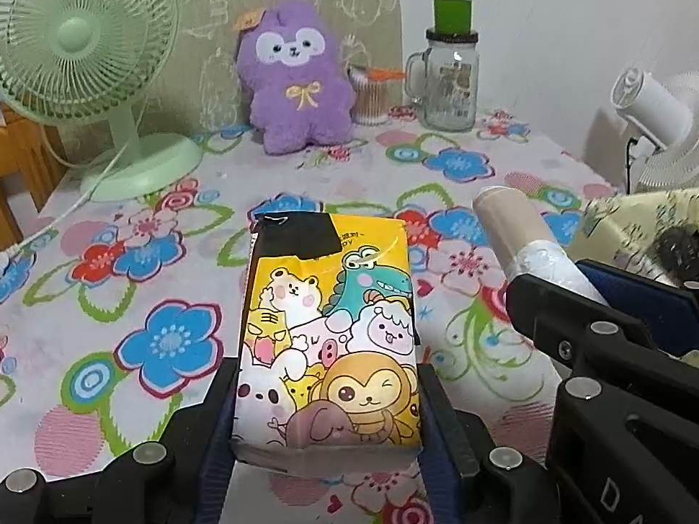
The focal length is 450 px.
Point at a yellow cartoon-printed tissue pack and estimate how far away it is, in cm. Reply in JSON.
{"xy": [328, 384], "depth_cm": 10.4}
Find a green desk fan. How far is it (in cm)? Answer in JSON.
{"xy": [80, 20], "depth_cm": 33.5}
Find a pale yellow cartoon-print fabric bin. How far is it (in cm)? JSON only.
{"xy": [616, 231], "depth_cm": 21.1}
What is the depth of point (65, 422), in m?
0.251
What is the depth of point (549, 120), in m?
0.774
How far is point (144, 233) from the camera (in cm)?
43.2
